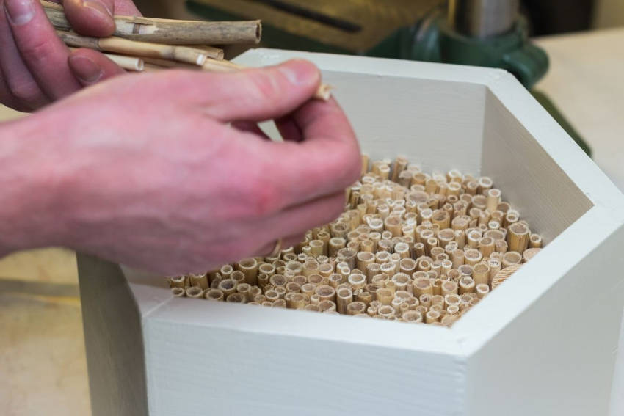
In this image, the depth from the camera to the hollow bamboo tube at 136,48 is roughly 539 mm.
